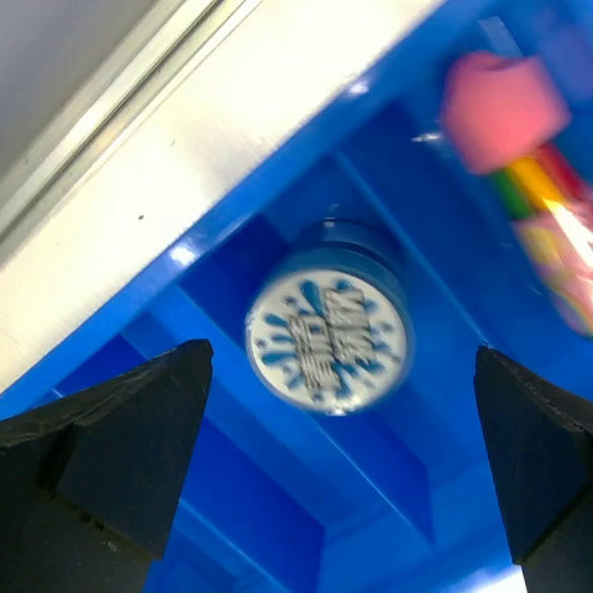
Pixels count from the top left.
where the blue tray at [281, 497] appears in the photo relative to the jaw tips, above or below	Below.
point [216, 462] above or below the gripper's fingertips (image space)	Below.
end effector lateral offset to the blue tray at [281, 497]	Left 0.04m.
